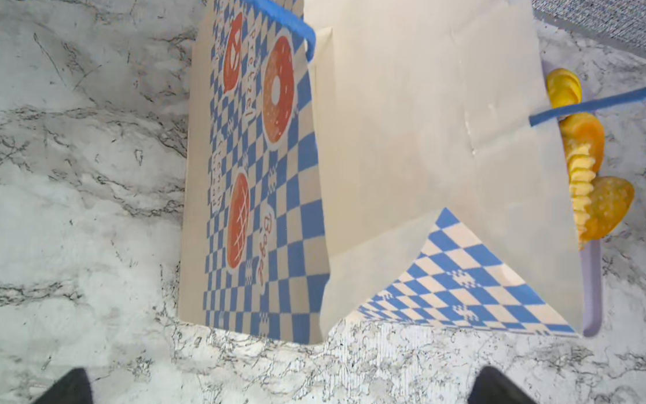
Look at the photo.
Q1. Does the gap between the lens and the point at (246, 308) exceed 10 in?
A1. No.

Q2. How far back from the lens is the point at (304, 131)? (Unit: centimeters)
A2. That's 13.6 cm.

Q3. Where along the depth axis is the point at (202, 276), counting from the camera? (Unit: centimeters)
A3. Approximately 27.5 cm.

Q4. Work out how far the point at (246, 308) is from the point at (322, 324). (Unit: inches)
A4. Just about 2.9 in.

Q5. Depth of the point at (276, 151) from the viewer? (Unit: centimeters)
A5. Roughly 16.0 cm.

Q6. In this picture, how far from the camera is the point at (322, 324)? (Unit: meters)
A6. Approximately 0.120 m.

